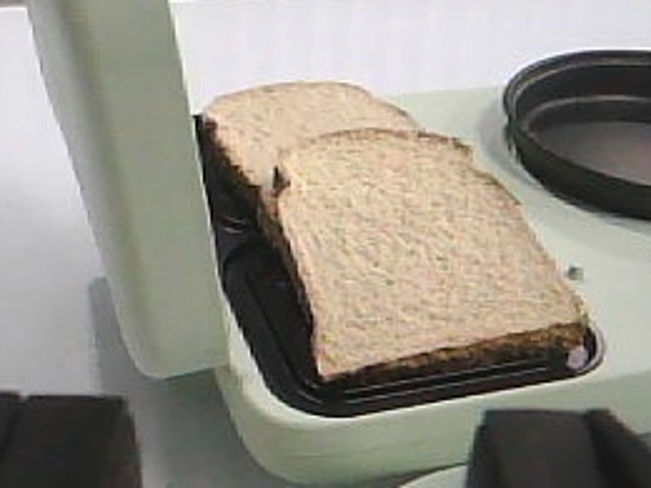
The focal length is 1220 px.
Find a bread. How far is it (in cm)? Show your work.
Pixel: (419, 264)
Edges: (290, 265), (530, 230)
Size in pixels = √((530 - 290)² + (265 - 230)²) = 243 px
Real size ≈ 10.4 cm
Distance = focal length × real size / size in pixels = 1220 × 10.4 / 243 = 52.2 cm
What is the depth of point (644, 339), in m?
0.486
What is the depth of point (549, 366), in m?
0.468
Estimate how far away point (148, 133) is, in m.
0.351
